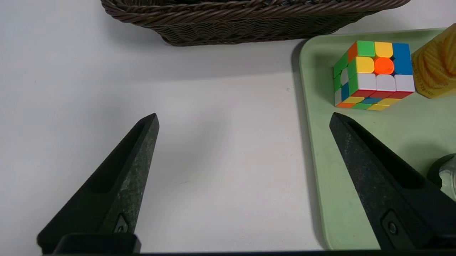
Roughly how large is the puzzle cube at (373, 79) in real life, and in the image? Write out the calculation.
Actual size ≈ 7.7 cm
Endpoints: (372, 109), (376, 41)
Apparent size = √((376 - 372)² + (109 - 41)²) = 68 px
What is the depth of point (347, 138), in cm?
10.6
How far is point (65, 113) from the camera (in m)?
0.292
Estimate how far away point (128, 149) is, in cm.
9.3
